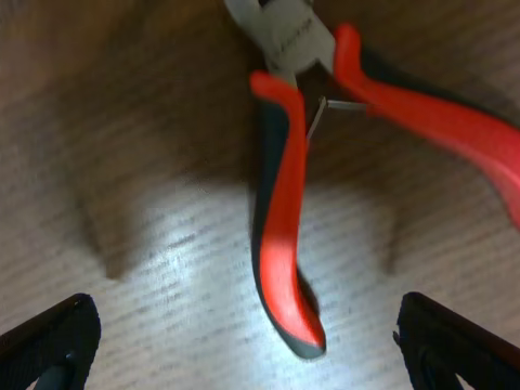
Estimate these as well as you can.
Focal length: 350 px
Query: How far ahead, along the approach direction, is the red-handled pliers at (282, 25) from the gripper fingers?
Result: 0.8 cm
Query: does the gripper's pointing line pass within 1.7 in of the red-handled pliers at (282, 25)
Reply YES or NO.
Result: NO
